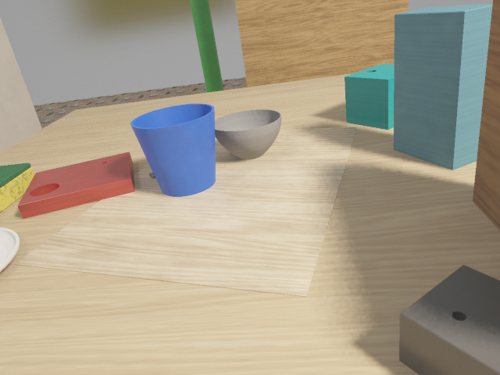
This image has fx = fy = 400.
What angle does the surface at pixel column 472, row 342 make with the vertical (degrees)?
90
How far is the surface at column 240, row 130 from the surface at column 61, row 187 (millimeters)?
219
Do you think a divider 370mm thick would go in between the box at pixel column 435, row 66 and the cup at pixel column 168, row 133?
No
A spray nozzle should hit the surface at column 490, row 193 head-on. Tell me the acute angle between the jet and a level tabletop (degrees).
0
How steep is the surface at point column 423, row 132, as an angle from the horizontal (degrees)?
90
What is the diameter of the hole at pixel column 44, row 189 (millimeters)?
33
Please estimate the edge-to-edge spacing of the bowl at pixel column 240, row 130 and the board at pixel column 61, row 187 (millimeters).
111
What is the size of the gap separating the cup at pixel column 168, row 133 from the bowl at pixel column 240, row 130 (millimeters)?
16
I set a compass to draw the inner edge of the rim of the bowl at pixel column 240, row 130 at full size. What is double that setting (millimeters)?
87
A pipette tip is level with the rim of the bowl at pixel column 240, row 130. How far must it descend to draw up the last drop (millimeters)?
45
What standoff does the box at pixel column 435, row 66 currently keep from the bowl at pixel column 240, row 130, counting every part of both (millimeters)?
131
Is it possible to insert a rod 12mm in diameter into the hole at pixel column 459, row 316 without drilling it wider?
No
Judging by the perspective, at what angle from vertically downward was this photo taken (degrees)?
65
